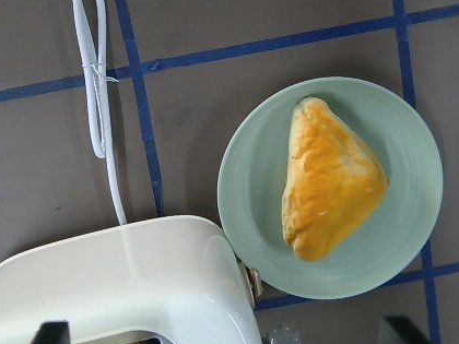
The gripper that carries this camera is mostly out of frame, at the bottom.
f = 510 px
Query: right shift needed to reach the toaster seen at [116, 311]?
Result: Nope
Query: How far is the toaster seen at [116, 311] beyond where the jaws currently end, along the gripper axis in cm?
Result: About 15 centimetres
